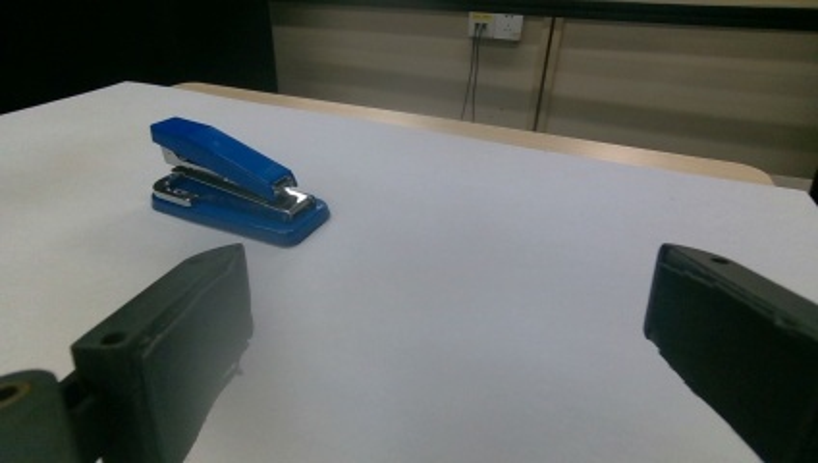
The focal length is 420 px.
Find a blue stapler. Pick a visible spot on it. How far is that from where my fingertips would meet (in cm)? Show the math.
Where the fingertips would meet: at (441, 255), depth ≈ 11.2 cm
Blue stapler: at (228, 190), depth ≈ 28.5 cm
Ahead = object depth - fingertip depth = 28.5 - 11.2 = 17.3 cm
Right of the fingertips ≈ -13.1 cm
Down from the fingertips ≈ -3.4 cm
Total distance = √(ahead² + right² + down²) = √(17.3² + (-13.1)² + (-3.4)²) = 22.0 cm
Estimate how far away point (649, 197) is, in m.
0.319
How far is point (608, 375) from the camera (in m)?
0.188
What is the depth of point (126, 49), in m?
0.903
